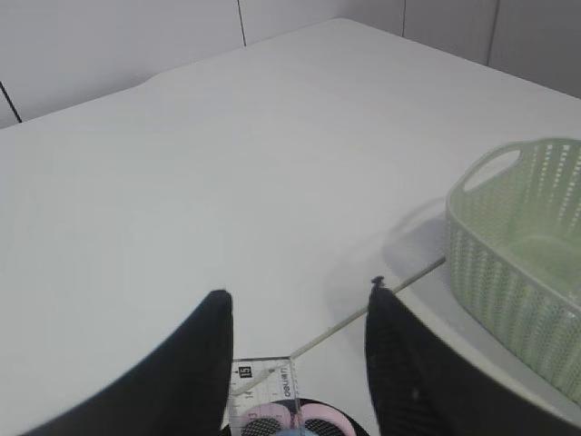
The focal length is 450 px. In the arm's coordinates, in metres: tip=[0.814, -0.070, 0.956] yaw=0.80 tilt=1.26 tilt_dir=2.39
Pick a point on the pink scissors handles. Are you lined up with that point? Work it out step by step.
Pink scissors handles: pixel (308, 421)
Going straight down, the gripper lands: below the image
Gap right in the image ≈ -0.002 m
Gap up in the image ≈ 0.015 m
Image right, in the arm's axes = (cos(yaw), sin(yaw)) = (cos(0.80), sin(0.80)) = (0.697, 0.717)
Image up, in the arm's axes = (-sin(yaw), cos(yaw)) = (-0.717, 0.697)
Move = gap right * image right + gap up * image up = -0.002 * (0.697, 0.717) + 0.015 * (-0.717, 0.697) = (-0.012, 0.009) m
New position = tip + move = (0.814, -0.070) + (-0.012, 0.009) = (0.802, -0.061) m
Distance to move = sqrt((-0.012)^2 + 0.009^2) = 0.015 m
Lined up (within 0.02 m)? 0.015 < 0.02, so yes
